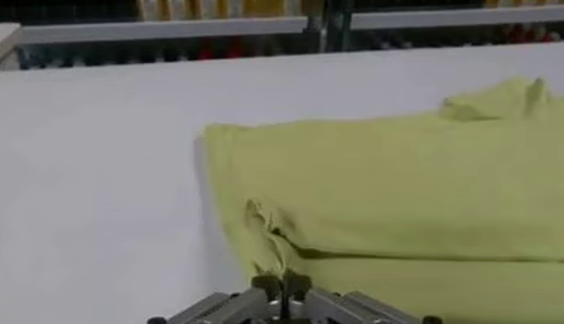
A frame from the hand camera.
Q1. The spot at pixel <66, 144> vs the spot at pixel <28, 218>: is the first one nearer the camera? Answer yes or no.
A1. No

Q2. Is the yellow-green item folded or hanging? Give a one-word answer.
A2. folded

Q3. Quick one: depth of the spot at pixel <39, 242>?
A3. Approximately 29 centimetres.

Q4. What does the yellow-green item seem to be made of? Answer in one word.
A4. fabric

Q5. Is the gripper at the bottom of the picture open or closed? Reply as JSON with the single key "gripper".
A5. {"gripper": "closed"}

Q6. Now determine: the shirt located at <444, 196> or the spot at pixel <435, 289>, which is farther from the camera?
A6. That would be the shirt located at <444, 196>.

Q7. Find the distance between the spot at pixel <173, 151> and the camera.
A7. I'd say 40 centimetres.

